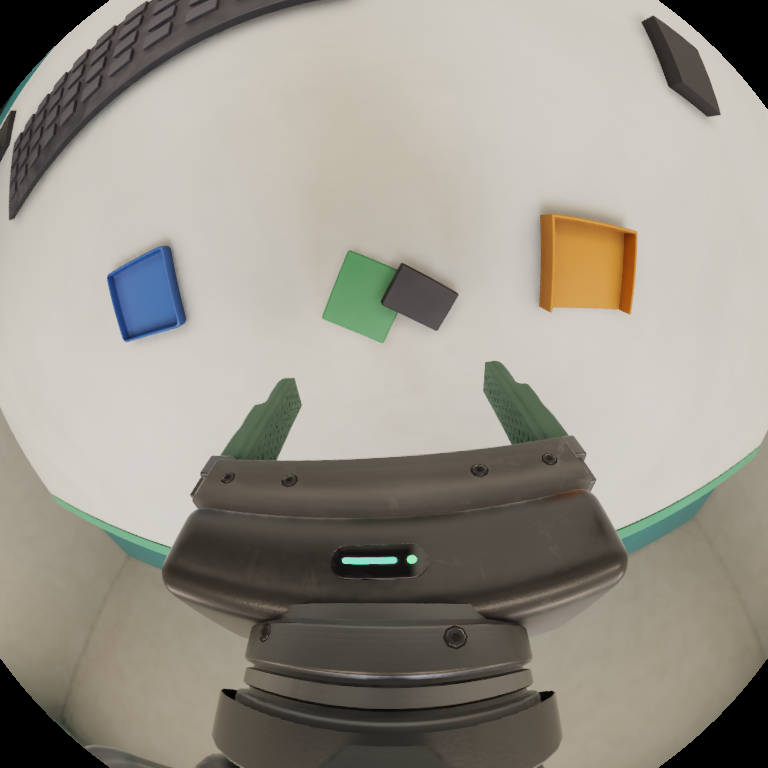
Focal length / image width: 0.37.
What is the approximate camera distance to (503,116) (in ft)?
0.456

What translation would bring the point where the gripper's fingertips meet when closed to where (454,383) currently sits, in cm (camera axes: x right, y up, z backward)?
(6.0, 0.1, -8.7)

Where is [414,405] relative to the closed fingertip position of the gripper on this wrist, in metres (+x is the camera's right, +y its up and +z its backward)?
(0.025, -0.020, -0.099)

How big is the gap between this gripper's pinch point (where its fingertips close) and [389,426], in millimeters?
118

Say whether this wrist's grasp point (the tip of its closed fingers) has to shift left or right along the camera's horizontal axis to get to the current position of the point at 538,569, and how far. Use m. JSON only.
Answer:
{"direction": "right", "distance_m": 0.026}

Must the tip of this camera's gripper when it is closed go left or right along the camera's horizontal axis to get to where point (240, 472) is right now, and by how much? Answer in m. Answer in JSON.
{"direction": "left", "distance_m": 0.046}

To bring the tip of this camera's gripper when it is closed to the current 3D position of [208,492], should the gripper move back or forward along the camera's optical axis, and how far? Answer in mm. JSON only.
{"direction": "back", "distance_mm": 97}

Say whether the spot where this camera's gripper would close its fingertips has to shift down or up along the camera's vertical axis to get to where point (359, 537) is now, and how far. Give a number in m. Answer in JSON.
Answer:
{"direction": "down", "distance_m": 0.032}

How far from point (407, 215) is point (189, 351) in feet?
0.782

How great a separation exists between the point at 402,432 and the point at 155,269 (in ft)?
0.972

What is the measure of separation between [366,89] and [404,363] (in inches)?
9.32

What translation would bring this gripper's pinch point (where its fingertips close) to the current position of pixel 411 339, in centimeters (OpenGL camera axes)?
(1.9, 3.7, -6.9)

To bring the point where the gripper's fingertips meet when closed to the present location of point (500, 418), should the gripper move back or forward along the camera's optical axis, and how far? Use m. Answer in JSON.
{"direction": "back", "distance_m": 0.031}

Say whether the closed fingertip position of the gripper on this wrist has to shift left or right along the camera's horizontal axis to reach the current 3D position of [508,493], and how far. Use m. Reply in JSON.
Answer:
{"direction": "right", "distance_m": 0.026}

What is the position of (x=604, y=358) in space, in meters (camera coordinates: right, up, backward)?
(0.230, 0.027, -0.234)

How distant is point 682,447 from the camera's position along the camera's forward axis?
0.997 feet

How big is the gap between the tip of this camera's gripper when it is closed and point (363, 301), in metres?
0.084

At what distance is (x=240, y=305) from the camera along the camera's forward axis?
219 millimetres

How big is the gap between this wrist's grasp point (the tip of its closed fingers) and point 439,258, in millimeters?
110

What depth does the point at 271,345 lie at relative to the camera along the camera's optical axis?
0.236 meters
